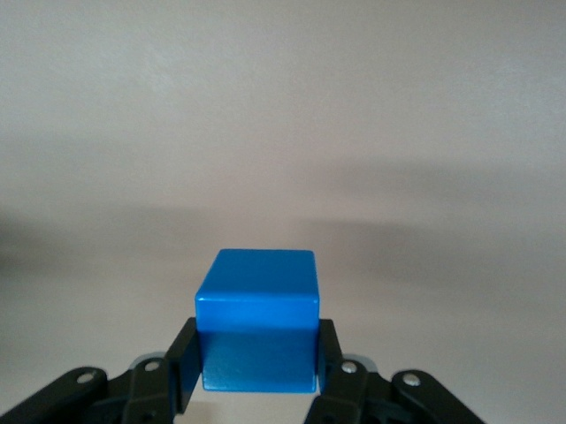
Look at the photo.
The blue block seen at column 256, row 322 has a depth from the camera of 13 cm.
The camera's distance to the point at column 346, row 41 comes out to 30 cm.
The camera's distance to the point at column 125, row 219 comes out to 36 cm.
